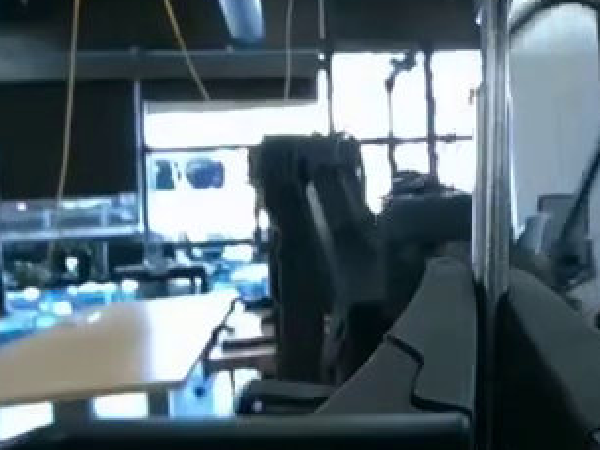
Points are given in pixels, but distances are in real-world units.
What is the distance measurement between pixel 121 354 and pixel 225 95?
2.737m

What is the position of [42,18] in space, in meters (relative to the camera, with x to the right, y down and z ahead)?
(-1.718, -1.412, 4.686)

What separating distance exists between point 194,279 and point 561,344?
3985 millimetres

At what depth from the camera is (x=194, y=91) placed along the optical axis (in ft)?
15.257

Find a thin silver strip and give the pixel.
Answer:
(494, 70)

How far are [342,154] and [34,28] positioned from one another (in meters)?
4.719

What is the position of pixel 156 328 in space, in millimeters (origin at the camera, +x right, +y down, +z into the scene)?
(-535, 397, 2657)

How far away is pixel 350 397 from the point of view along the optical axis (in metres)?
0.064

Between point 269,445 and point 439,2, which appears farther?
point 439,2

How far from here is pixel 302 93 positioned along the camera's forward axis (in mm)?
4651

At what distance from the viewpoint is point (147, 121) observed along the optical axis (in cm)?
463.4

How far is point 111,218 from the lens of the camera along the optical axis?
14.887ft

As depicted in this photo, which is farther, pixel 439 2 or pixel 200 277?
pixel 439 2

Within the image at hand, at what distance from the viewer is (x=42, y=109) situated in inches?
182.50

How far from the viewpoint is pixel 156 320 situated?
2.803m

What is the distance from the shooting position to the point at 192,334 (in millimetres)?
2452

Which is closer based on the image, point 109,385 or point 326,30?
point 109,385

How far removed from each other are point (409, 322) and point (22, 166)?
4.832 meters
